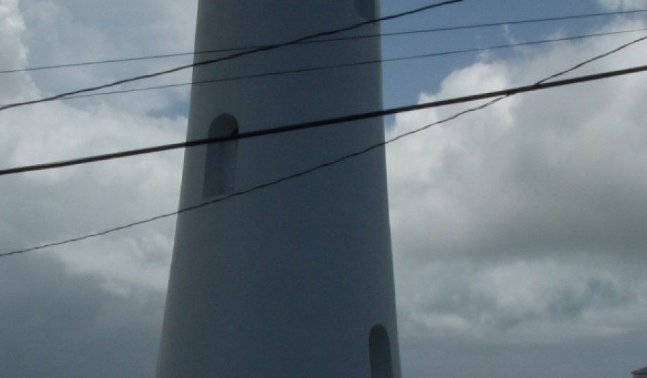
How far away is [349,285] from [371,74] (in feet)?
9.68

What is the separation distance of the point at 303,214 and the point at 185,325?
1961 mm

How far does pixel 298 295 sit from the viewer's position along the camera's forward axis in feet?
42.8

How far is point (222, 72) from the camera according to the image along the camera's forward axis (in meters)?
14.3

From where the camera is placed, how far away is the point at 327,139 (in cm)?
1382

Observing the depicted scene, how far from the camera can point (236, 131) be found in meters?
14.3

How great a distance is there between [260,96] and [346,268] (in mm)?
2363

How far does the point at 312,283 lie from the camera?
1313 cm

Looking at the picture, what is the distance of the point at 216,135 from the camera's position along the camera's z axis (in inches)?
568

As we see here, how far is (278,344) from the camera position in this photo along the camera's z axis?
12.8m

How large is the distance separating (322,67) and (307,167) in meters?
1.35

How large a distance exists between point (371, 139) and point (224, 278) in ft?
8.86

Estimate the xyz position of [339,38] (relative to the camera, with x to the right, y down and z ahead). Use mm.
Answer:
(199, -1922, 14361)

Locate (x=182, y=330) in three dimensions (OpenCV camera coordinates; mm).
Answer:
(-1695, 1709, 13566)

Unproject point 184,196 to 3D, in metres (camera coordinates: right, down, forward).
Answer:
(-1.78, 0.10, 14.35)

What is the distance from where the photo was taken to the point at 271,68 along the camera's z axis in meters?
13.9

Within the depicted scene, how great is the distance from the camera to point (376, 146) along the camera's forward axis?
14517 mm

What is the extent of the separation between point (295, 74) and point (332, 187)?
149 cm
